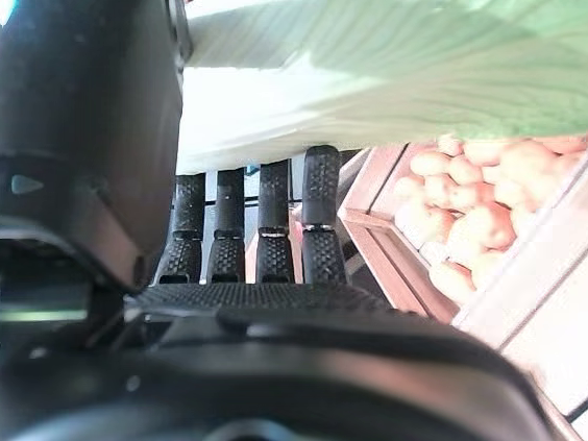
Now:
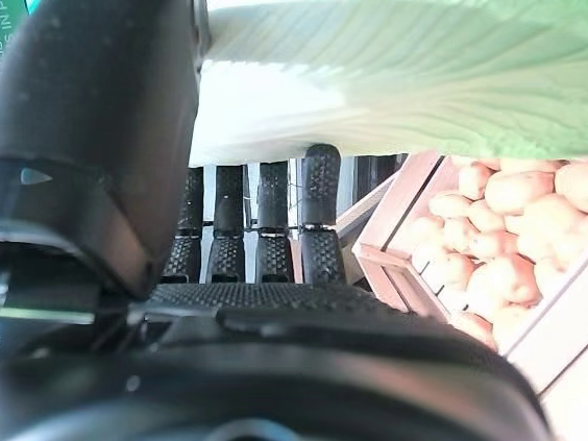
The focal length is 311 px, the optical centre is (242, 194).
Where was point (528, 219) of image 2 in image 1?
[504, 167]
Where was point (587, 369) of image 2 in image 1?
[562, 303]
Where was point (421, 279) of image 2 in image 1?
[404, 238]
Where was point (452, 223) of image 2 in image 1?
[433, 180]
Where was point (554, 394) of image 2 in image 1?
[531, 328]
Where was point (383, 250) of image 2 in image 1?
[367, 213]
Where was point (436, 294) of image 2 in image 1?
[418, 250]
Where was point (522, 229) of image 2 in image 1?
[499, 178]
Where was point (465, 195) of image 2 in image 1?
[444, 152]
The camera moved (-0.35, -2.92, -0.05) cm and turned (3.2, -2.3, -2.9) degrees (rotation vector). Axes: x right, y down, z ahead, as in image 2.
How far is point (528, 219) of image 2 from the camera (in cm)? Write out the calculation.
Match in image 1: (504, 167)
Lens distortion: small
Corrected for the turn = (504, 167) rotated by (-3.2, 2.3, 2.9) degrees = (526, 198)
Parallax in y = 198 - 219 = -21 px
Pixels from centre = 198 - 194 = 4 px
Depth = (focal length × move down - pixels from centre × move ahead) / parallax = (311 × (-2.92) - 4 × (-0.05)) / (-21) = (-908.12 - (-0.2)) / (-21) = -907.92 / (-21) = 43.2 cm
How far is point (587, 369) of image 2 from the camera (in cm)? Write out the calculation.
Match in image 1: (562, 303)
Lens distortion: too large to triangulate
Depth ≈ 34.2 cm
